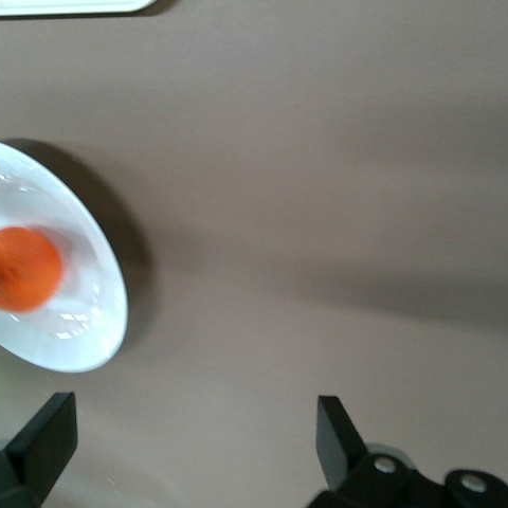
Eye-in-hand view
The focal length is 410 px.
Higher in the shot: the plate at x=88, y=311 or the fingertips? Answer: The plate at x=88, y=311 is higher in the shot.
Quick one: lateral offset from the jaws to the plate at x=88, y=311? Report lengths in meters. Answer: Centering the tool tip on the plate at x=88, y=311 calls for a sideways translation of 0.110 meters to the left.
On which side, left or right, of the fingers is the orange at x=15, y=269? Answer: Aligning the TCP with the orange at x=15, y=269 requires a shift to the left.
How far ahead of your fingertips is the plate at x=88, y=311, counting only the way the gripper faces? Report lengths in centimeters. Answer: The forward offset of the plate at x=88, y=311 from the gripper's fingertips along the tool axis is 20.0 centimeters.
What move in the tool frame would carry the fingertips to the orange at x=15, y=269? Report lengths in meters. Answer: Measured from the fingertips in the end effector's frame, the orange at x=15, y=269 lies 0.157 meters to the left, 0.030 meters up and 0.167 meters forward.
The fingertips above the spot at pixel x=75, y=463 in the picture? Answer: Yes.
